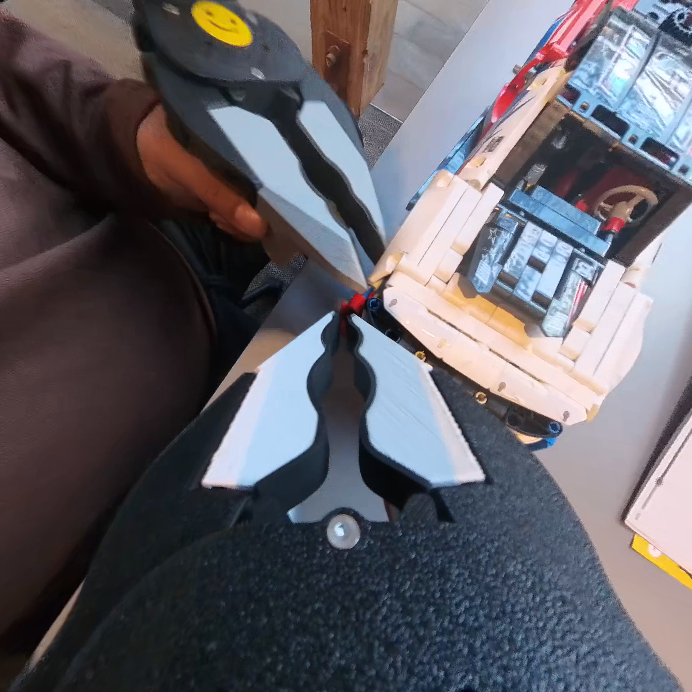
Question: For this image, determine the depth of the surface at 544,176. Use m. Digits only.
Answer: 0.142

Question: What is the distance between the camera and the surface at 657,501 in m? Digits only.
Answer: 0.186

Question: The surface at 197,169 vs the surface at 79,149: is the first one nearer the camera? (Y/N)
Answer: Y

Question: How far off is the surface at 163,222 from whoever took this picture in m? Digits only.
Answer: 0.275

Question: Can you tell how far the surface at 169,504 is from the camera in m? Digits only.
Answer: 0.059

